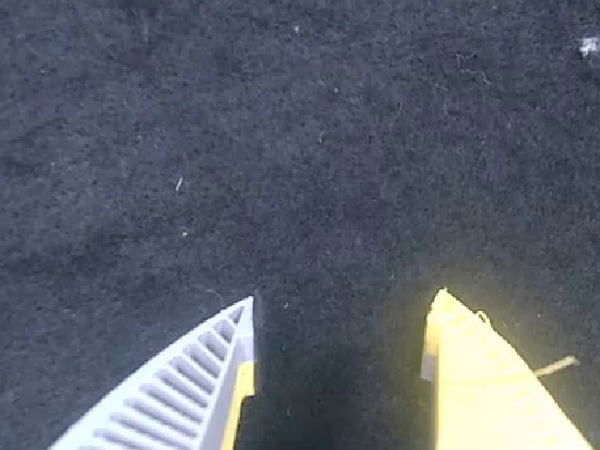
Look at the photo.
What's the depth to pixel (45, 144)? Reply in plain English. From the viewpoint of this photo, pixel (45, 144) is 0.132 metres away.
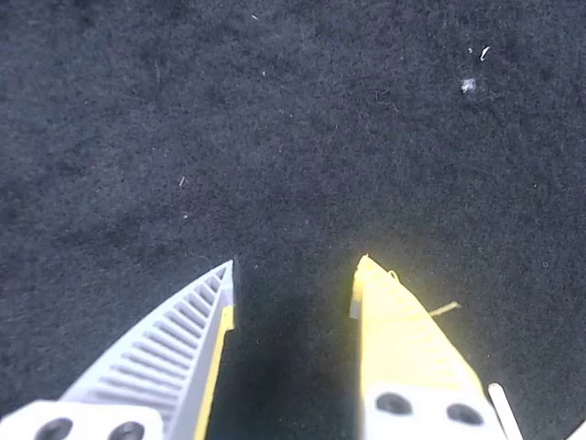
What's the depth to pixel (233, 68)? Reply in plain English. From the viewpoint of this photo, pixel (233, 68) is 0.145 metres away.
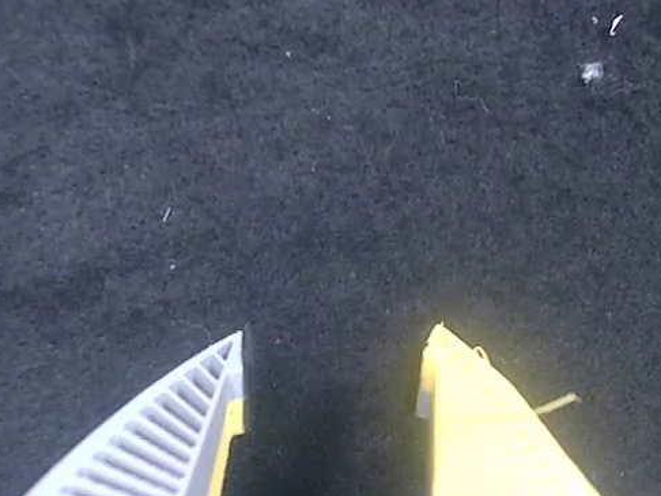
What's the depth to pixel (419, 432)? Reply in plain English. From the viewpoint of this photo, pixel (419, 432) is 0.155 metres away.
